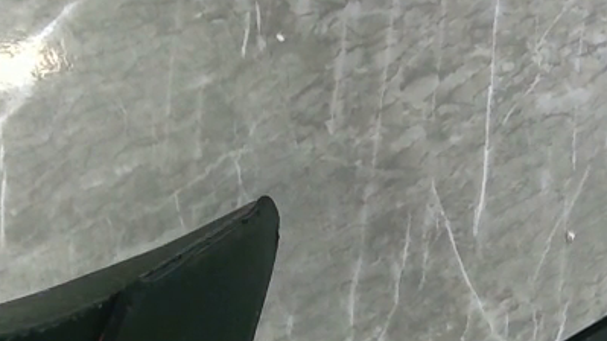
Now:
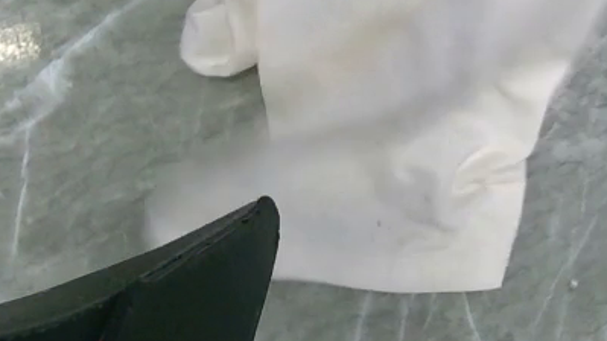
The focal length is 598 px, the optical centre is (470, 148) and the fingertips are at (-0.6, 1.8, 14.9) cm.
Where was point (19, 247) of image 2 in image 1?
[6, 238]
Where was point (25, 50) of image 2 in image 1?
out of view
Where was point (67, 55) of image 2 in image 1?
[29, 50]
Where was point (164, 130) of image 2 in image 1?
[134, 115]
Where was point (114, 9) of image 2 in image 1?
[71, 1]
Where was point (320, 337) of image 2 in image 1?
[314, 304]
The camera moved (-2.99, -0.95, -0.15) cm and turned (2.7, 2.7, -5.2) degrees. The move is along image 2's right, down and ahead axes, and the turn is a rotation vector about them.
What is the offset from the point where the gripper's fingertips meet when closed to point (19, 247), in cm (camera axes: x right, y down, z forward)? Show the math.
Match in image 1: (6, 238)
Lens distortion: small
Corrected for the turn = (6, 238) rotated by (-2.7, -2.7, 5.2) degrees = (-52, 225)
Parallax in x = -52 - 19 = -71 px
Pixels from centre = -52 - 470 = -522 px
Depth = (focal length * move right - pixels from centre * move ahead) / parallax = (598 * (-2.99) - (-522) * (-0.15)) / (-71) = (-1788.02 - 78.3) / (-71) = -1866.32 / (-71) = 26.3 cm
Right of the camera ≈ -20.2 cm
Down from the camera ≈ 4.4 cm
From the fingertips = (right, down, depth) - fingertips = (-20.2, 4.4, 26.3) - (-0.6, 1.8, 14.9) = (-19.6, 2.6, 11.4) cm
Between the fingers? no
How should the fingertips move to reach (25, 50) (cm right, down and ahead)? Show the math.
Match in image 1: out of view, so can't triangulate
Depth ≈ 25.8 cm
Right of the camera ≈ -19.5 cm
Down from the camera ≈ -4.3 cm
From the fingertips = (right, down, depth) - fingertips = (-19.5, -4.3, 25.8) - (-0.6, 1.8, 14.9) = (-18.9, -6.1, 10.9) cm
Between the fingers? no
